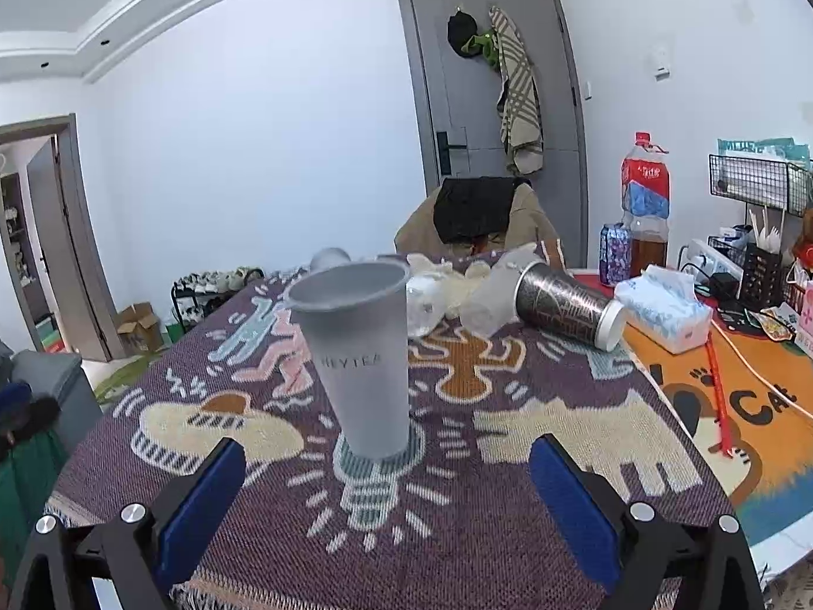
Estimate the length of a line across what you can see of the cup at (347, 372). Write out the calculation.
Physical size ≈ 14.3 cm
Edges: (347, 442), (348, 263)
Apparent size = √((348 − 347)² + (442 − 263)²) = 179 px
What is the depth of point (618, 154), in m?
1.191
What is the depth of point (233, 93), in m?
1.618
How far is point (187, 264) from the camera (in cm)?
215.9
